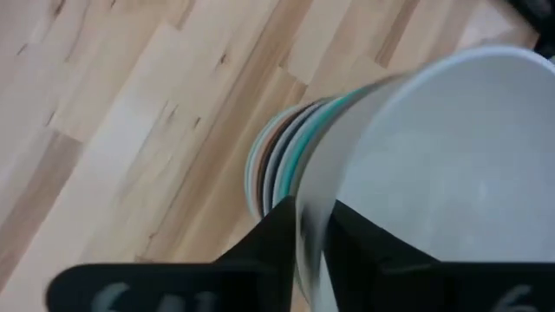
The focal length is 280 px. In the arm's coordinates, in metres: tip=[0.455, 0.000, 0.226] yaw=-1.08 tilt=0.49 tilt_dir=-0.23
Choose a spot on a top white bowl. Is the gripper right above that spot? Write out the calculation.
Top white bowl: pixel (451, 165)
Where the gripper would land: (224, 177)
Offset right in the picture ≈ 0.098 m
Offset up in the picture ≈ 0.017 m
Picture right, in the arm's axes = (cos(yaw), sin(yaw)) = (cos(-1.08), sin(-1.08)) = (0.471, -0.882)
Picture up, in the arm's axes = (-sin(yaw), cos(yaw)) = (0.882, 0.471)
Move = offset right × picture right + offset up × picture up = 0.098 × (0.471, -0.882) + 0.017 × (0.882, 0.471) = (0.061, -0.078) m
Target = tip + move = (0.455, 0.000) + (0.061, -0.078) = (0.516, -0.078) m
Distance to move = √(0.061² + (-0.078)²) = 0.099 m
Lined up (within 0.02 m)? 0.099 ≥ 0.02, so no
